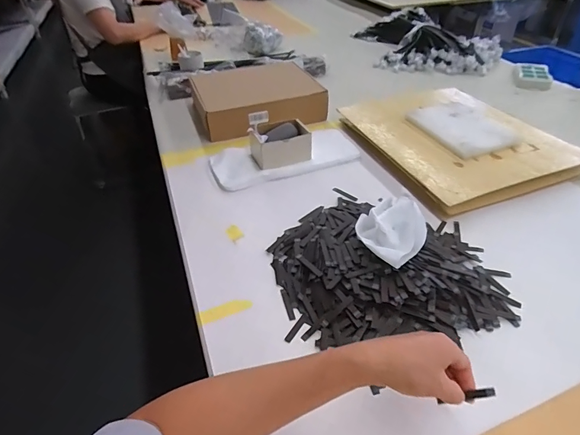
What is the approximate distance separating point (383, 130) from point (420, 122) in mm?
96

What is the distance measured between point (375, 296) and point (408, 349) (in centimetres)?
17.8

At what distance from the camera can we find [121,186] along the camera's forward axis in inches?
82.01

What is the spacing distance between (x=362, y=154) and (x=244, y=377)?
0.626 metres

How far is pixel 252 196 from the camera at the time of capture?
79.9cm

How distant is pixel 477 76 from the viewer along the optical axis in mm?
1204

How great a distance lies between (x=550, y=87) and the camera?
1.148m

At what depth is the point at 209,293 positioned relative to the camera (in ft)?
2.491

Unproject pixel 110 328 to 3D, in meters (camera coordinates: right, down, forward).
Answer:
(-0.792, 0.491, 1.693)

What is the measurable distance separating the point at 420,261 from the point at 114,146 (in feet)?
6.028

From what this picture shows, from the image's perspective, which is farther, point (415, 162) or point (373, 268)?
point (415, 162)

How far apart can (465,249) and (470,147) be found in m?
0.273

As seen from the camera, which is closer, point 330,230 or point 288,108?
point 330,230

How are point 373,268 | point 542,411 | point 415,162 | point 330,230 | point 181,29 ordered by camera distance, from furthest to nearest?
1. point 181,29
2. point 415,162
3. point 330,230
4. point 373,268
5. point 542,411

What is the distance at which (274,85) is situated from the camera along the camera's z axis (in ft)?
3.411

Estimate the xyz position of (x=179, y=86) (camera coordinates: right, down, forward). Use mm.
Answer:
(-326, -389, 1131)

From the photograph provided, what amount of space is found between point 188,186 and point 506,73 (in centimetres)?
107.4

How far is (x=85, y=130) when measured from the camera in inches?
73.47

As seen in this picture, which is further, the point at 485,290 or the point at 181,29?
the point at 181,29

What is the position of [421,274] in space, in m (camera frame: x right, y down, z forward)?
(0.197, 0.086, 0.560)

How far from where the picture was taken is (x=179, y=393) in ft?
1.172

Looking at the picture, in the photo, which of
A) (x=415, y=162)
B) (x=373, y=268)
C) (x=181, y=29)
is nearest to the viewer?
(x=373, y=268)

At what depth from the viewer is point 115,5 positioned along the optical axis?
62.47 inches
